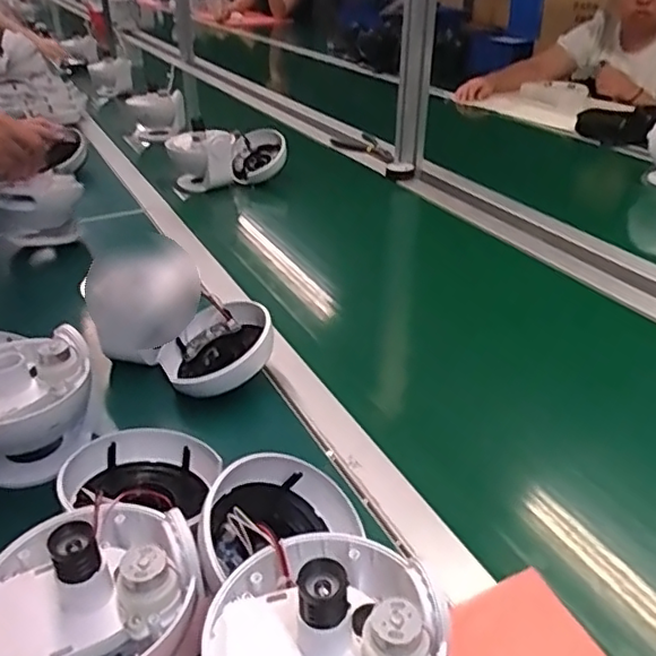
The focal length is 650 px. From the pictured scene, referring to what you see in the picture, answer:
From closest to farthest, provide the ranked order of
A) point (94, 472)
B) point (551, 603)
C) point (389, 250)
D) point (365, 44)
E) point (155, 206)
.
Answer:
point (551, 603) → point (94, 472) → point (155, 206) → point (389, 250) → point (365, 44)

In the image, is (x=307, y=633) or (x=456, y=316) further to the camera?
(x=456, y=316)

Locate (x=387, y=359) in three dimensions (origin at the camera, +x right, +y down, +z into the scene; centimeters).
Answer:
(13.5, 7.1, 147.1)

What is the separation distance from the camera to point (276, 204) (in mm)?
1165

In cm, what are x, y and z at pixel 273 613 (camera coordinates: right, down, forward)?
(-2.9, 15.1, 34.1)

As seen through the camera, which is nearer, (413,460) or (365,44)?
(413,460)

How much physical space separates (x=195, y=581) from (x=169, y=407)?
0.309 m

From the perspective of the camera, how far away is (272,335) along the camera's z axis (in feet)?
2.021

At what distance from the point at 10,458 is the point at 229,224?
0.692 metres

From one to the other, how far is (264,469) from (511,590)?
0.600ft

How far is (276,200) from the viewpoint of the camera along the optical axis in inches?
45.77

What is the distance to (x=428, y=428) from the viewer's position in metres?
1.536

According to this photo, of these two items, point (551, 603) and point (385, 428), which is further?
point (385, 428)

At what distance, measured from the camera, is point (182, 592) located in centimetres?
35.3

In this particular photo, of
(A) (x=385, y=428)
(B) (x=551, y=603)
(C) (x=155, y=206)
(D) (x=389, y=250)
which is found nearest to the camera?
(B) (x=551, y=603)

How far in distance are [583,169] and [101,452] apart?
1889mm

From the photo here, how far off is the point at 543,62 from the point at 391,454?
1188mm

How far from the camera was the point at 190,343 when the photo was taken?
2.153 ft

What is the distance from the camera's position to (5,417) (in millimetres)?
475

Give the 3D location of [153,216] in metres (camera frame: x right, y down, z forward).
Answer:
(-0.275, -0.175, 1.014)

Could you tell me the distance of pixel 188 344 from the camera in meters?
0.655

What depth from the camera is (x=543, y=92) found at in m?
1.692

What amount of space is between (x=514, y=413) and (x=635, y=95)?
2.942ft
